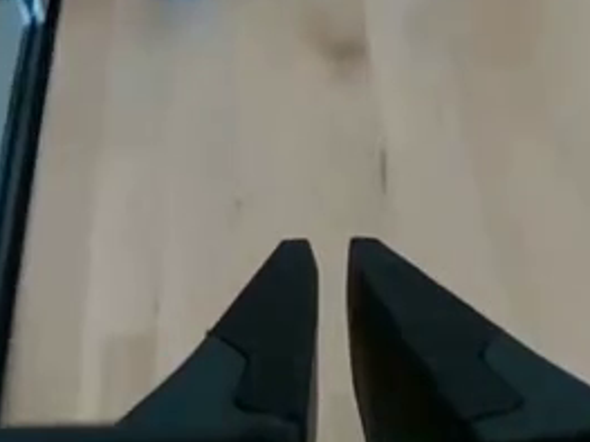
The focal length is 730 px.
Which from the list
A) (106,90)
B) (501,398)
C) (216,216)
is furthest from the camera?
(106,90)

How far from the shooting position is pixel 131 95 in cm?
50.0

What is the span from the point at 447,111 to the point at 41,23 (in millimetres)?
321

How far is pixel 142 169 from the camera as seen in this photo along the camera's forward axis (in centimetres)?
47.0

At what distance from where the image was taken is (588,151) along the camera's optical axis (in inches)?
16.01

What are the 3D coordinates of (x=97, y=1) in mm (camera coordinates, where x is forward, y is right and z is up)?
(551, -155, 172)

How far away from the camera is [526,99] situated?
0.43m

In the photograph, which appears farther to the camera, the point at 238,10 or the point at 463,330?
the point at 238,10

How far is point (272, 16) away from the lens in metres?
0.50

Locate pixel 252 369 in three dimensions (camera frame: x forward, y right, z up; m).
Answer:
(0.068, -0.004, -0.013)

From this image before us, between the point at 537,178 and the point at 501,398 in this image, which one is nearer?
the point at 501,398

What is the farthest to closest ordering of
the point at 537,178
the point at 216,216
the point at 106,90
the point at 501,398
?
the point at 106,90
the point at 216,216
the point at 537,178
the point at 501,398

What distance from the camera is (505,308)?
38.0 centimetres

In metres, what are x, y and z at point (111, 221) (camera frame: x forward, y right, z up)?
(0.458, -0.116, 0.001)

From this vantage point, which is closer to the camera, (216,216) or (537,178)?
(537,178)

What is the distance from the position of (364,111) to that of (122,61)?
18.6 centimetres

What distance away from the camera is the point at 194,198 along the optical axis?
1.481 feet

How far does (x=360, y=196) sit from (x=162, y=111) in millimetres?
153

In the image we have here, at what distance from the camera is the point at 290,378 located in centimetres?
6.7

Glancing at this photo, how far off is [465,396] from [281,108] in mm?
409

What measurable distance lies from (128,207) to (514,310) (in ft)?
0.77

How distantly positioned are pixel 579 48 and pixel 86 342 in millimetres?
337

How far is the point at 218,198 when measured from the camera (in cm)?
44.7
